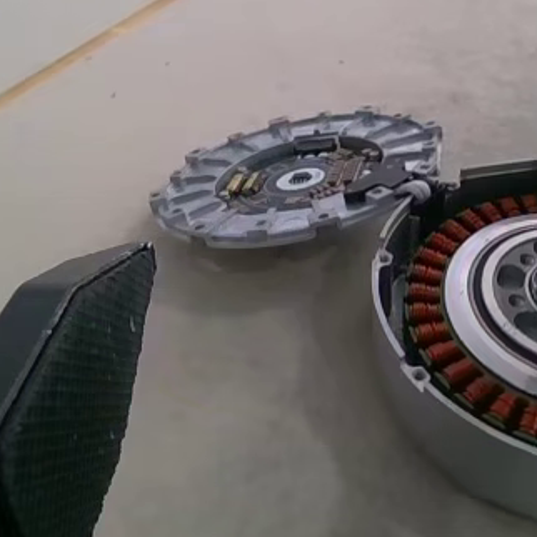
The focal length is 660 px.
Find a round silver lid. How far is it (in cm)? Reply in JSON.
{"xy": [294, 165], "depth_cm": 21.8}
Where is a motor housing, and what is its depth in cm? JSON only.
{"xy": [519, 382], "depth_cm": 13.4}
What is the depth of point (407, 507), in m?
0.14
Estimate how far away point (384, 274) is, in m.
0.16
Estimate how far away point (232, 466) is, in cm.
14.7
